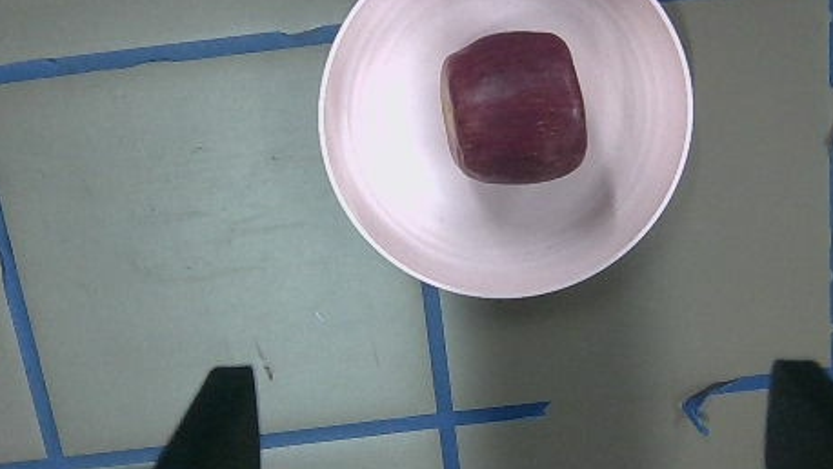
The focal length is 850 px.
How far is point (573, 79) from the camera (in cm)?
38.7
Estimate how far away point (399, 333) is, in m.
0.494
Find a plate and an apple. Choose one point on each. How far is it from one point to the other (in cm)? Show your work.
Plate: pixel (473, 237), depth ~ 47.2 cm
Apple: pixel (513, 100), depth ~ 38.0 cm
Gap across the image ~ 6.9 cm
Depth gap = 47.2 - 38.0 = 9.2 cm
Distance = sqrt(gap across the image**2 + depth gap**2) = sqrt(6.9**2 + 9.2**2) = 11.5 cm
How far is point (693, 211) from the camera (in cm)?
48.2
